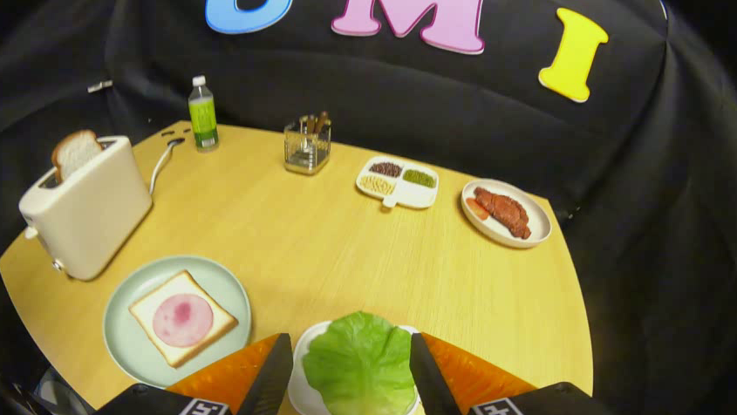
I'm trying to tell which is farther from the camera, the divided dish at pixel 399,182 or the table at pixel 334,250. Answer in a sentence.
The farther one is the divided dish.
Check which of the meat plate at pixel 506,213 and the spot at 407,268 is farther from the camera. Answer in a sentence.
The meat plate at pixel 506,213 is deeper.
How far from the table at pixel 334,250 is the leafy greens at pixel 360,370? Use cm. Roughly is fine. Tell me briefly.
Roughly 21 cm in a straight line.
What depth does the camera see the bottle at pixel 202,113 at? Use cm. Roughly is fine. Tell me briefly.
Looks like 55 cm.
